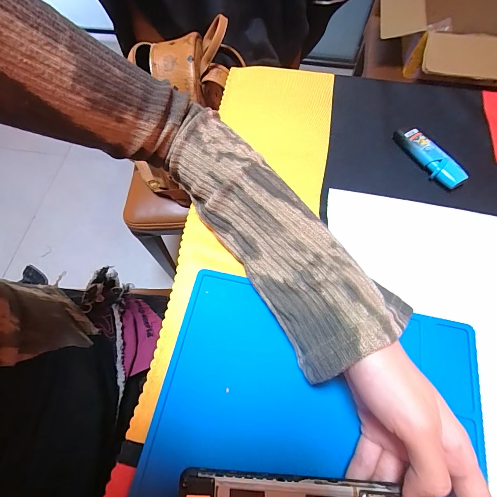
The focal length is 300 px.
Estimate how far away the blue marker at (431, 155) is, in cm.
30.3
